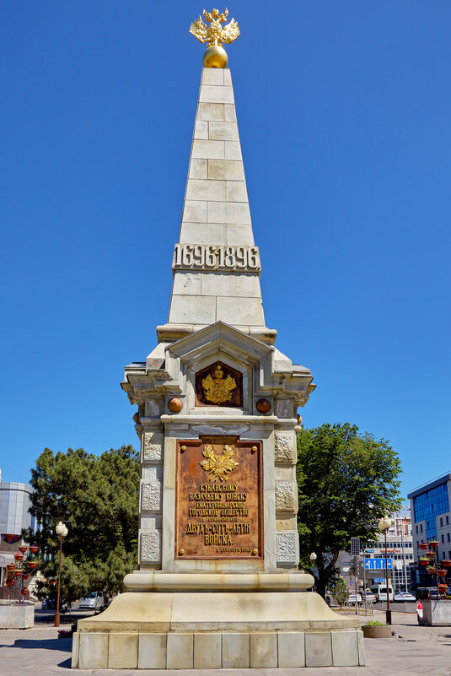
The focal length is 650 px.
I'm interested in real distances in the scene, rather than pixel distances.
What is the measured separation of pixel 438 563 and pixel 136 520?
1584 cm

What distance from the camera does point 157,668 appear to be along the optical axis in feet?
31.7

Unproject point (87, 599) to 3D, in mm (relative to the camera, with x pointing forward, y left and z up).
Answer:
(50906, 10780, -20378)

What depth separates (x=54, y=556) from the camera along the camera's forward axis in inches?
1431

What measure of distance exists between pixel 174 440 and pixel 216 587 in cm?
249

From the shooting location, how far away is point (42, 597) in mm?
35875

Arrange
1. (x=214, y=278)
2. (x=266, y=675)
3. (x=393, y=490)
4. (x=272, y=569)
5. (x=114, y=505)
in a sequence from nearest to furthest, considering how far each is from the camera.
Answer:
(x=266, y=675) < (x=272, y=569) < (x=214, y=278) < (x=114, y=505) < (x=393, y=490)

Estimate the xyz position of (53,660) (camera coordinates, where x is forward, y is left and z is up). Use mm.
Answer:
(11531, 3038, -5688)

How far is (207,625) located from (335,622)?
2021mm

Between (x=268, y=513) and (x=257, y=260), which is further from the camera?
(x=257, y=260)

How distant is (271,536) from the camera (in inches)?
430

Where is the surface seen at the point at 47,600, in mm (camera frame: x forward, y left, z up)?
(36219, 9868, -14545)

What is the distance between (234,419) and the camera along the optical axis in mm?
11367

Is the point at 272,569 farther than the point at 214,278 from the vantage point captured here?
No

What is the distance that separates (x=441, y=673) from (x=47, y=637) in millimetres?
14063

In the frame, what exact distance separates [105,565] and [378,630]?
1762 cm

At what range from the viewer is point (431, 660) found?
1201 centimetres

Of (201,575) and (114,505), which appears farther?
(114,505)

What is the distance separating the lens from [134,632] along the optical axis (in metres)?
9.89

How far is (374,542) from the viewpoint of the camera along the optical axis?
41344 millimetres

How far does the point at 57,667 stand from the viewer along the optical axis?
1029 centimetres

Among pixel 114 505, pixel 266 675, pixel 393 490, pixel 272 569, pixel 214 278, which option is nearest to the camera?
pixel 266 675

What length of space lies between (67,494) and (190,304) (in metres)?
27.6
